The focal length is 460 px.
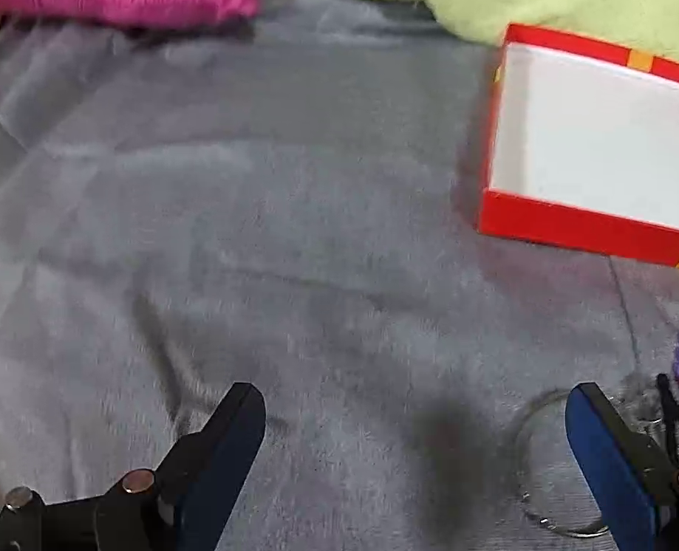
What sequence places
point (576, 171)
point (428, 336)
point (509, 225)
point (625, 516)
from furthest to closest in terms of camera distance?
point (576, 171) → point (509, 225) → point (428, 336) → point (625, 516)

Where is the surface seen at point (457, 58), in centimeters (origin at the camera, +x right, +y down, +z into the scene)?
(10.7, -20.9, 38.8)

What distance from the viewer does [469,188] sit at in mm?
262

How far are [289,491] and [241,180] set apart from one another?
0.626 feet

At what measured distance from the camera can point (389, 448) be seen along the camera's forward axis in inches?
6.63

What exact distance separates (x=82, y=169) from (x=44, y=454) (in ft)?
0.770

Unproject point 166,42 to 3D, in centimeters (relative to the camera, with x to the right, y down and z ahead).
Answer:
(-22.4, -28.2, 48.1)

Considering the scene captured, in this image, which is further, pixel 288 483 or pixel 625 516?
pixel 288 483

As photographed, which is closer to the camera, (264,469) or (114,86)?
(264,469)

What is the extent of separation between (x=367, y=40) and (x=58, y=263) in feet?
1.205

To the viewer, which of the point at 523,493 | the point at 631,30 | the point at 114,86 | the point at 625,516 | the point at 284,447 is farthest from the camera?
the point at 114,86

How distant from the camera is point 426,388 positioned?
18.2 cm

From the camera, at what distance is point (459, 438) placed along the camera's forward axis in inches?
6.59

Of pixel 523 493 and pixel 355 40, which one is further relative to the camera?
pixel 355 40

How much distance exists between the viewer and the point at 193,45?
18.44 inches

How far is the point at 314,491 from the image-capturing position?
162 mm

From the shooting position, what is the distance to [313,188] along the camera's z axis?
0.270m

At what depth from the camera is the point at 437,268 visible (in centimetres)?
22.3

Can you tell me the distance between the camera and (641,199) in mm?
239

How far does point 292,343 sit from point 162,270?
9.2 cm

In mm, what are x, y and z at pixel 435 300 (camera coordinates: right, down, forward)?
(45, 12, 210)

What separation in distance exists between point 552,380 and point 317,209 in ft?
0.512

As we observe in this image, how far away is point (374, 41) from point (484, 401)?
1.310ft
